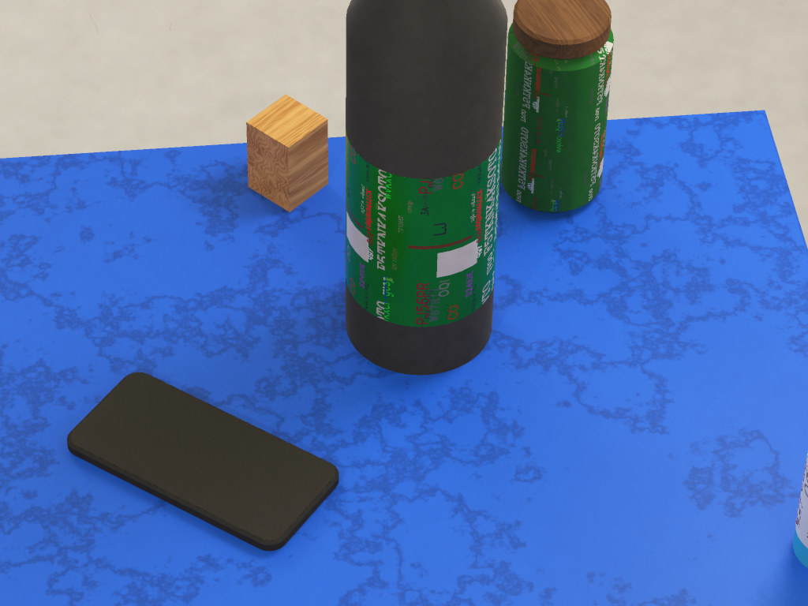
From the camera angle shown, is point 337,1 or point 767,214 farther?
point 337,1

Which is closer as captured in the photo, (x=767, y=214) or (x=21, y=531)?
(x=21, y=531)

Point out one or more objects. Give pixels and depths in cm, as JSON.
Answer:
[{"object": "phone", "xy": [203, 461], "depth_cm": 165.7}, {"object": "jar", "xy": [556, 102], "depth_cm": 175.2}]

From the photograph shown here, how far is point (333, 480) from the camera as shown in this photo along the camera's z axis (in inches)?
64.91

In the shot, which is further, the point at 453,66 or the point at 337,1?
the point at 337,1

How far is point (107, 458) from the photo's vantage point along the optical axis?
5.436ft

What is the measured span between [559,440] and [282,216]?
0.819 feet

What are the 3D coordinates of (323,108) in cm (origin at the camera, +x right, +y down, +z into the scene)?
(-9.2, -22.0, 331.1)

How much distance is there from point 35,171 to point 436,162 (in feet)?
1.136

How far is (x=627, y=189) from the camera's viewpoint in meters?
1.839

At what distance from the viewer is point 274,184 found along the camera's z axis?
1.814m

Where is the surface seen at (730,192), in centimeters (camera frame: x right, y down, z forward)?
(20.5, -7.0, 183.9)

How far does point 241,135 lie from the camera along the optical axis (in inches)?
128.97

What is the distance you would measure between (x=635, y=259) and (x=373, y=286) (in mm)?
195

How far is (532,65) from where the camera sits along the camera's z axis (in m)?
1.739

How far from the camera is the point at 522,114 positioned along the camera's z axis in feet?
5.805

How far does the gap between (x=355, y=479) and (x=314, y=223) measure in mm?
215

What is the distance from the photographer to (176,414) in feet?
5.520
